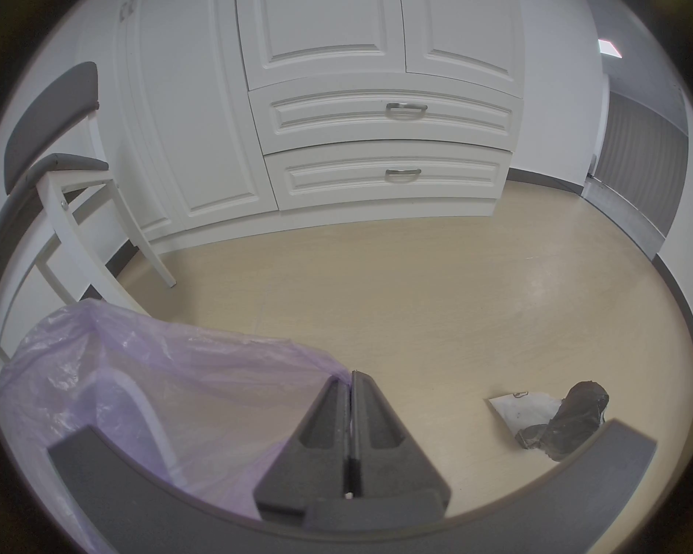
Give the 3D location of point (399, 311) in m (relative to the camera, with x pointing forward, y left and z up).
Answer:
(0.376, -0.108, -0.071)

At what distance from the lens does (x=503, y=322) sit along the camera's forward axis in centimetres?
32.2

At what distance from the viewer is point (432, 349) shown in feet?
1.02

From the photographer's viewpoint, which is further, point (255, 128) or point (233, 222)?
point (233, 222)

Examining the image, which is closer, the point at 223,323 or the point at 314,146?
the point at 223,323

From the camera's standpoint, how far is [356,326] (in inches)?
14.21

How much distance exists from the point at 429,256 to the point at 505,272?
218mm

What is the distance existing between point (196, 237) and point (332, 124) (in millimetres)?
648

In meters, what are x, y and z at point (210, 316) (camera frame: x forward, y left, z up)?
(0.402, 0.336, -0.097)

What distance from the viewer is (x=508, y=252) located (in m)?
0.47

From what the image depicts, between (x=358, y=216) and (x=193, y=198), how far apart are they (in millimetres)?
577

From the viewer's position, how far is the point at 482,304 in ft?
1.18

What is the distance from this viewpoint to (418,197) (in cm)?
56.5

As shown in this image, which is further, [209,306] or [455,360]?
[209,306]

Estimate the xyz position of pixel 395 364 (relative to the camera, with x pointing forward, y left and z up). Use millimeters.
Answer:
(300, -83, -149)

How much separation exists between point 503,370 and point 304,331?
0.38 m

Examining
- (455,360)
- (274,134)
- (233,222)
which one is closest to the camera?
(455,360)

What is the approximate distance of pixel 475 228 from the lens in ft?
1.87

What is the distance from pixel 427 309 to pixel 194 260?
76.9 centimetres

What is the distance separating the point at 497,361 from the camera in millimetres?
271

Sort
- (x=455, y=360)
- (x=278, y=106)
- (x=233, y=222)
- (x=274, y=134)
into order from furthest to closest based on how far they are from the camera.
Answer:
(x=233, y=222) → (x=274, y=134) → (x=278, y=106) → (x=455, y=360)

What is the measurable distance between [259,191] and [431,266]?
547 millimetres

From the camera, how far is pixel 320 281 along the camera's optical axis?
0.46m
